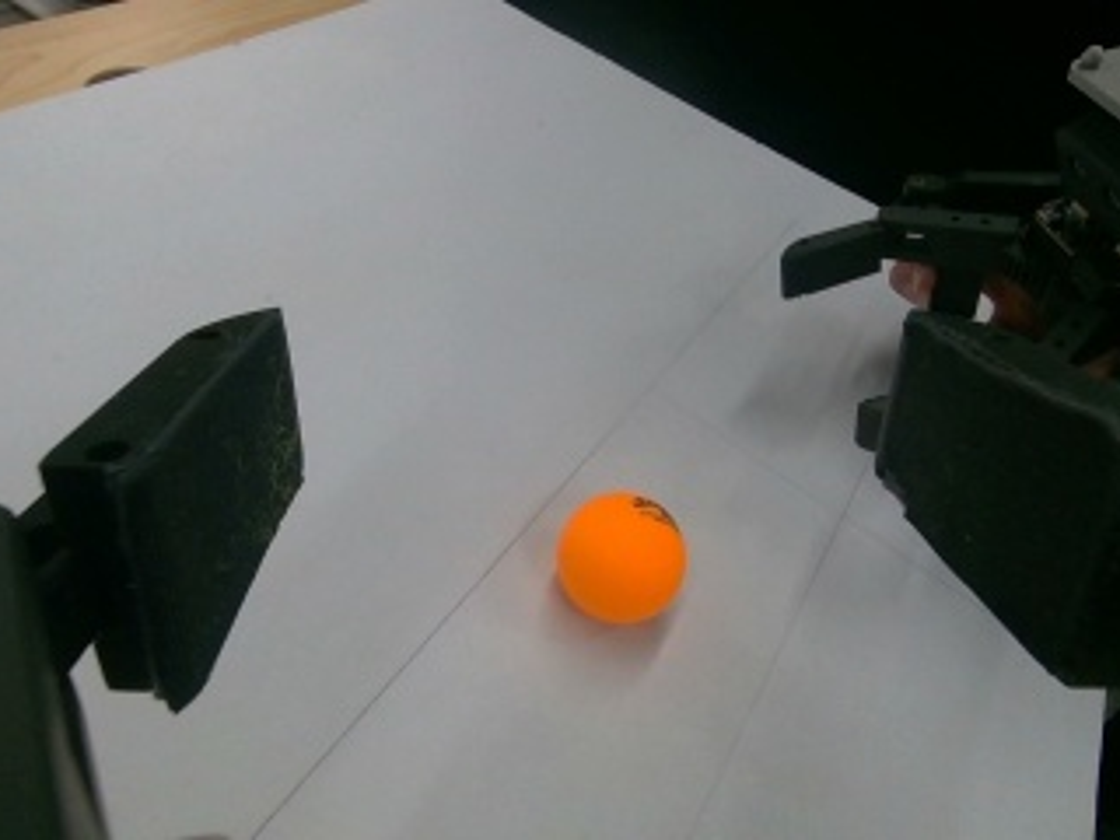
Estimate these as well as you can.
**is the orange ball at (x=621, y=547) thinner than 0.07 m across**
Yes.

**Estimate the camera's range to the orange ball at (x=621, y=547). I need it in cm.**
22.1 cm.

